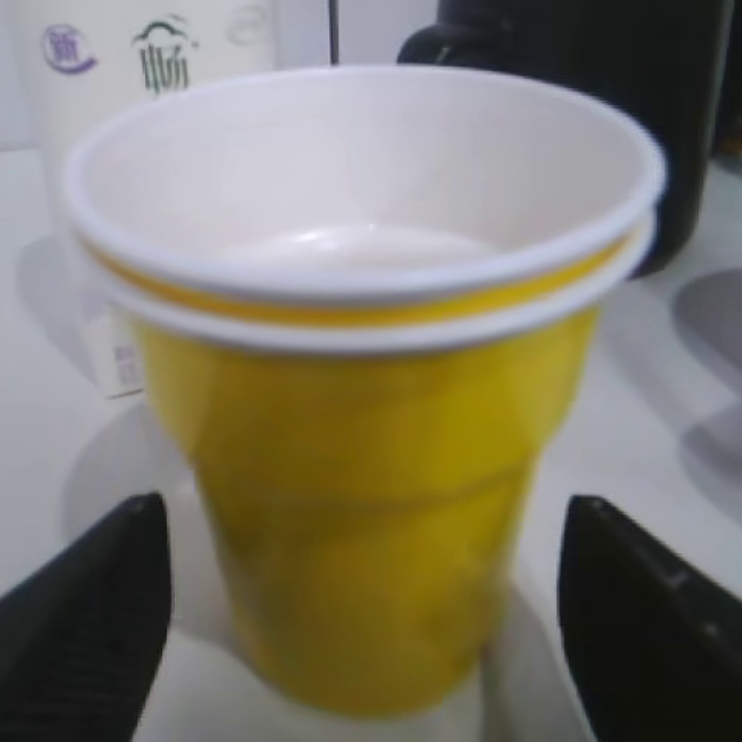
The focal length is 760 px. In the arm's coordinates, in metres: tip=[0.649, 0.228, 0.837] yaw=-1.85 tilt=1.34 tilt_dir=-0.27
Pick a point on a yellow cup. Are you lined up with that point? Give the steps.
Yellow cup: pixel (367, 404)
Going straight down, the gripper lands at: (363, 646)
Error right in the image ≈ 0.001 m
Error up in the image ≈ -0.019 m, ignoring height (the point only appears above the landing spot because of the viewpoint)
Image right, in the arm's axes = (cos(yaw), sin(yaw)) = (cos(-1.85), sin(-1.85)) = (-0.276, -0.961)
Image up, in the arm's axes = (-sin(yaw), cos(yaw)) = (0.961, -0.276)
Move = error right × image right + error up × image up = 0.001 × (-0.276, -0.961) + (-0.019) × (0.961, -0.276) = (-0.019, 0.004) m
Goal = tip + move = (0.649, 0.228) + (-0.019, 0.004) = (0.630, 0.232) m
Length of the move = √((-0.019)² + 0.004²) = 0.019 m
Lined up (within 0.02 m)? 0.019 < 0.02, so yes
